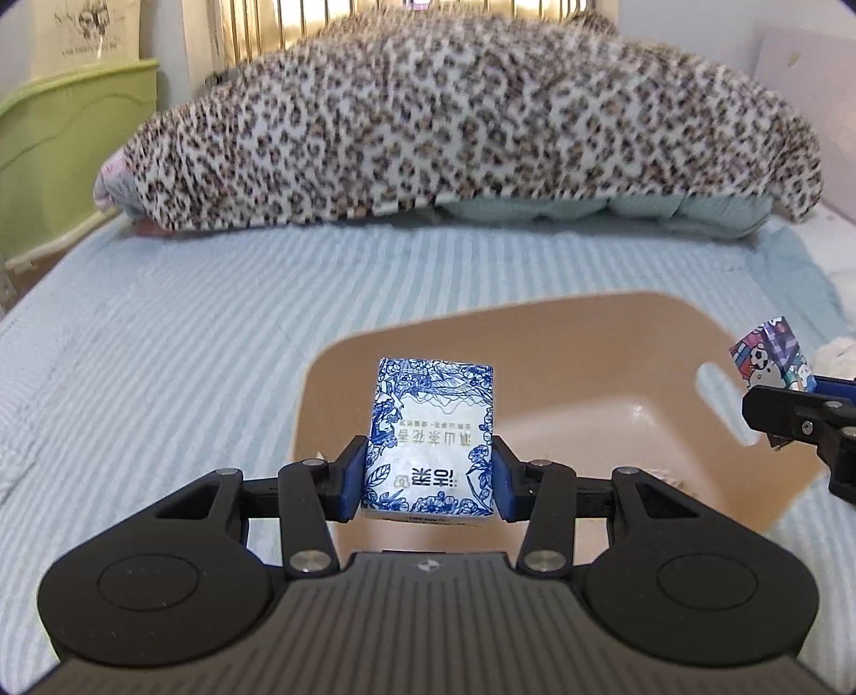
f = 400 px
Input: With the tan bin seen at <595, 392> as the reference, is the packet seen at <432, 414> to its left or right in the image?
Output: Left
Input: The tan bin seen at <595, 392> is fixed in place. Closer to the camera or farther from it: which way does the packet have to go to reach it?
Output: Farther
Input: Estimate the width of the packet: is it above 1.7 cm? Write 1 for yes and 0 for no.
Output: 1
